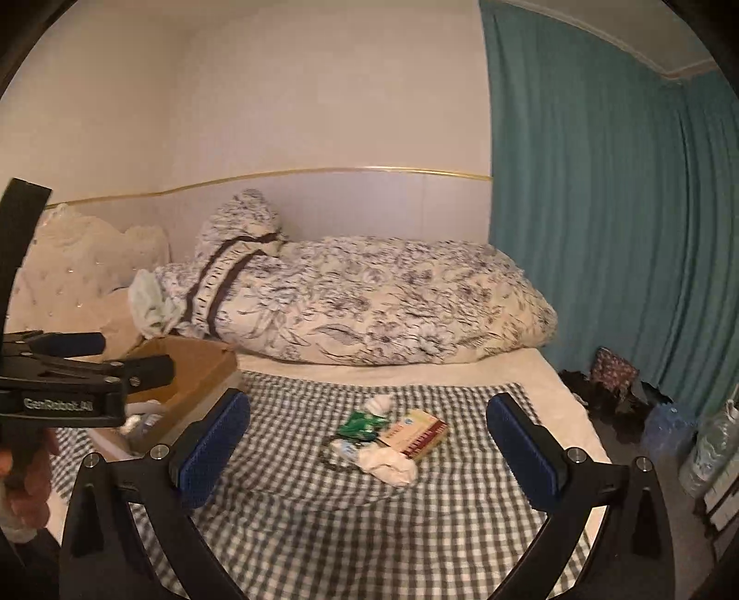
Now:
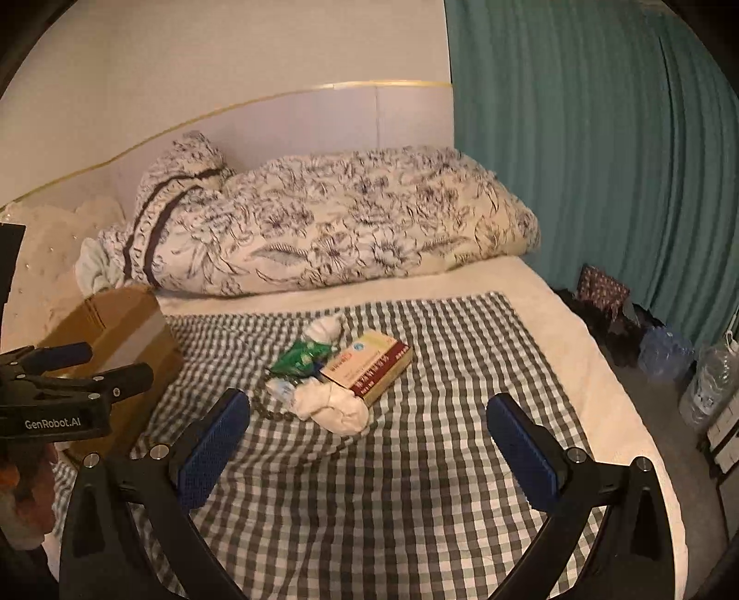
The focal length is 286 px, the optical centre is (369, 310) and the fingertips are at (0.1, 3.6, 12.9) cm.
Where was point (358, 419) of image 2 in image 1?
[408, 474]
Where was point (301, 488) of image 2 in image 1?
[361, 521]
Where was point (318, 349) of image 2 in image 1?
[376, 421]
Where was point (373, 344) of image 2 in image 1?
[419, 420]
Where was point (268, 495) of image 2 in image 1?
[333, 526]
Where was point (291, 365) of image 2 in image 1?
[356, 431]
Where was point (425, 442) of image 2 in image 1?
[455, 494]
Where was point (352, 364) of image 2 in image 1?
[403, 434]
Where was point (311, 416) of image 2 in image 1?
[371, 470]
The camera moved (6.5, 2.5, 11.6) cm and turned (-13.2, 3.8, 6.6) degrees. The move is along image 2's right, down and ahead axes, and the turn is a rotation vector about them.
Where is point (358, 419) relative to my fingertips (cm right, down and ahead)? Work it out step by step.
Match in image 1: (408, 474)
Lens distortion: too large to triangulate
Depth by eye ≈ 29.2 cm
Right of the camera ≈ -1.2 cm
Down from the camera ≈ 11.8 cm
Offset = (right, down, depth) − fingertips = (-1.2, 11.8, 29.2) − (0.1, 3.6, 12.9) = (-1.3, 8.2, 16.3) cm
If I closed now, would that point be between the fingertips? no
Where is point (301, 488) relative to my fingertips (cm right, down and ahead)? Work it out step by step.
Match in image 1: (361, 521)
Lens distortion: too large to triangulate
Depth by eye ≈ 24.2 cm
Right of the camera ≈ -6.8 cm
Down from the camera ≈ 18.0 cm
Offset = (right, down, depth) − fingertips = (-6.8, 18.0, 24.2) − (0.1, 3.6, 12.9) = (-6.9, 14.4, 11.3) cm
If I closed now, would that point be between the fingertips? no
